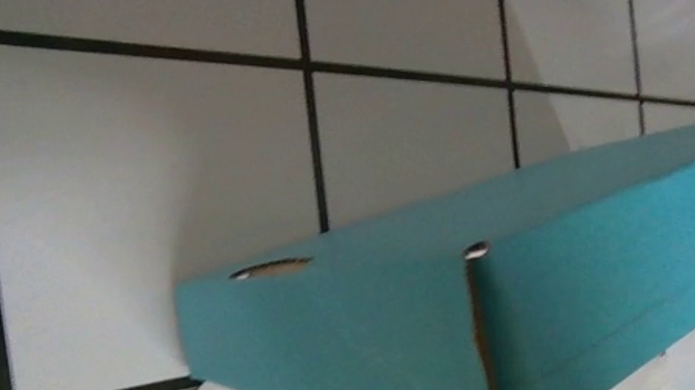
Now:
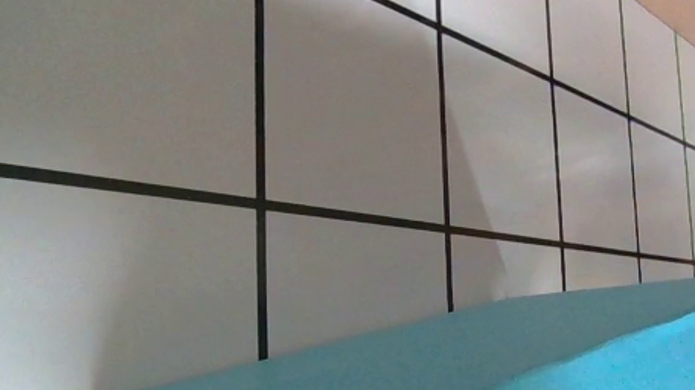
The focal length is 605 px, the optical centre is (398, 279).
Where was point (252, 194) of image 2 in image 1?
[296, 54]
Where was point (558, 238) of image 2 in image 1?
[635, 90]
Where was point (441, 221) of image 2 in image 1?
[502, 77]
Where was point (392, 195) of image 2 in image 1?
[446, 50]
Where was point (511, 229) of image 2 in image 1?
[581, 82]
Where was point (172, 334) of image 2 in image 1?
[232, 202]
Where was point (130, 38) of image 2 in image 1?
out of view
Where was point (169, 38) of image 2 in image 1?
out of view
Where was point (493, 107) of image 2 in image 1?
out of view
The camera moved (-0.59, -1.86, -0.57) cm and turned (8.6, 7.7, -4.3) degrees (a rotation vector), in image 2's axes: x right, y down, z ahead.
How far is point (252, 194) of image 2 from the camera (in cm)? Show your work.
In image 1: (296, 54)
Lens distortion: small
Corrected for the turn = (296, 54) rotated by (-8.6, -7.7, 4.3) degrees = (230, 138)
Parallax in y = 138 - 194 = -56 px
Pixels from centre = 138 - 279 = -141 px
Depth = (focal length * move down - pixels from centre * move ahead) / parallax = (605 * (-1.86) - (-141) * (-0.57)) / (-56) = (-1125.3 - 80.37) / (-56) = -1205.67 / (-56) = 21.5 cm
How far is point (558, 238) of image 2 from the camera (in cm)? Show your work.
In image 1: (635, 90)
Lens distortion: small
Corrected for the turn = (635, 90) rotated by (-8.6, -7.7, 4.3) degrees = (549, 205)
Parallax in y = 205 - 238 = -33 px
Pixels from centre = 205 - 279 = -74 px
Depth = (focal length * move down - pixels from centre * move ahead) / parallax = (605 * (-1.86) - (-74) * (-0.57)) / (-33) = (-1125.3 - 42.18) / (-33) = -1167.48 / (-33) = 35.4 cm
